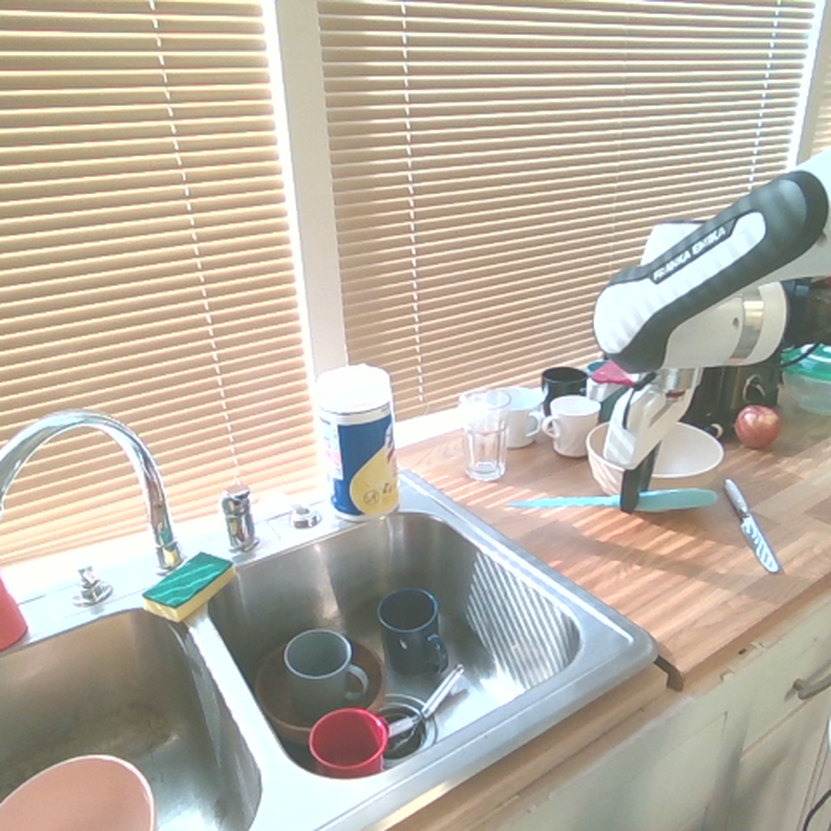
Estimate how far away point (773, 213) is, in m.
0.478
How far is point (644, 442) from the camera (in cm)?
75.5
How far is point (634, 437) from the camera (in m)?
0.728
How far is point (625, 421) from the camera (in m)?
0.726
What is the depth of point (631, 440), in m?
0.731
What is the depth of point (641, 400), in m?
0.734
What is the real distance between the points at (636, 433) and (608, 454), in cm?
4.0
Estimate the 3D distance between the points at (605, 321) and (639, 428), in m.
0.145
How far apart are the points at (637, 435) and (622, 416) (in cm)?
2.7
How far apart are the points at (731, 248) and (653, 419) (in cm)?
29.0
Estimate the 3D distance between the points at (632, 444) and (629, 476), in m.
0.114
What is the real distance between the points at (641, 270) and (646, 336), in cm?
5.9
